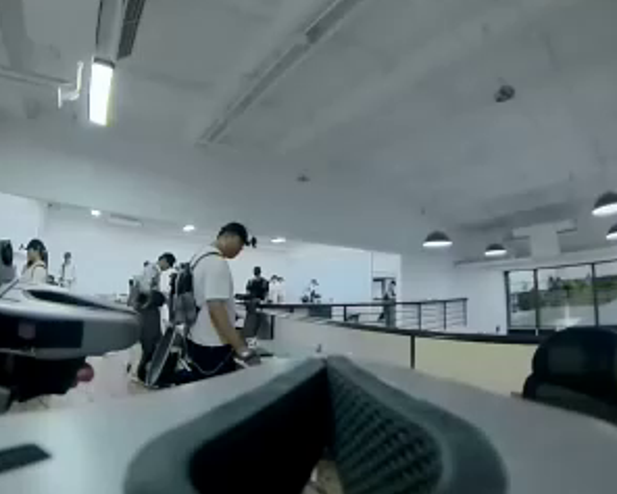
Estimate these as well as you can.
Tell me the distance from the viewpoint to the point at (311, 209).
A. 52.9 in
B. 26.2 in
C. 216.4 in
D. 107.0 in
C. 216.4 in
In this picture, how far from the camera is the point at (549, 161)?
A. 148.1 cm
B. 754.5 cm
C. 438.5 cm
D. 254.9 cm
C. 438.5 cm
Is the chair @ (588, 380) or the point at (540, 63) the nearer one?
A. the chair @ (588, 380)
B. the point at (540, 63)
A. the chair @ (588, 380)
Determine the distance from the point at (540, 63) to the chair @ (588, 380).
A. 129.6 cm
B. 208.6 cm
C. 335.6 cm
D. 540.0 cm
C. 335.6 cm
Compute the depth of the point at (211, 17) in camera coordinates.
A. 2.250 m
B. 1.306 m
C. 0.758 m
A. 2.250 m
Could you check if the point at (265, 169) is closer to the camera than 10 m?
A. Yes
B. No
A. Yes
